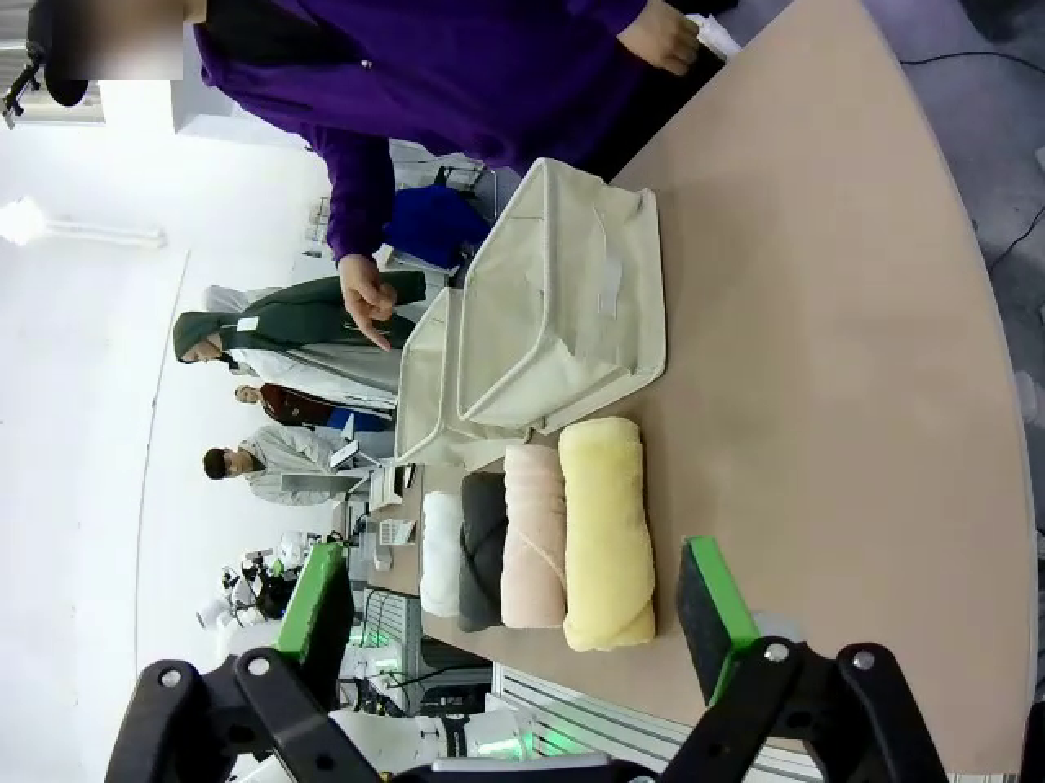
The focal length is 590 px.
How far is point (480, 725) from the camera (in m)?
1.008
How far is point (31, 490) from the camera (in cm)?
363.5
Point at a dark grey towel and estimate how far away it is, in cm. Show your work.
Location: (484, 529)
Edge pixels: (480, 629), (485, 474)
Size in pixels = √((485 − 480)² + (629 − 474)²) = 155 px
Real size ≈ 21.2 cm
Distance from the camera = focal length × real size / size in pixels = 590 × 21.2 / 155 = 80.7 cm
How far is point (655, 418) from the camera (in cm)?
55.5
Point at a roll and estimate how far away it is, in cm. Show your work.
Location: (444, 514)
Edge pixels: (438, 615), (444, 493)
Size in pixels = √((444 − 438)² + (615 − 493)²) = 122 px
Real size ≈ 20.7 cm
Distance from the camera = focal length × real size / size in pixels = 590 × 20.7 / 122 = 100.1 cm
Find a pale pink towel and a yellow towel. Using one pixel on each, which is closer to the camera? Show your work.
Pale pink towel: at (534, 493), depth ≈ 66.6 cm
Yellow towel: at (611, 575), depth ≈ 49.1 cm
Compare the depths: 49.1 < 66.6
Answer: yellow towel
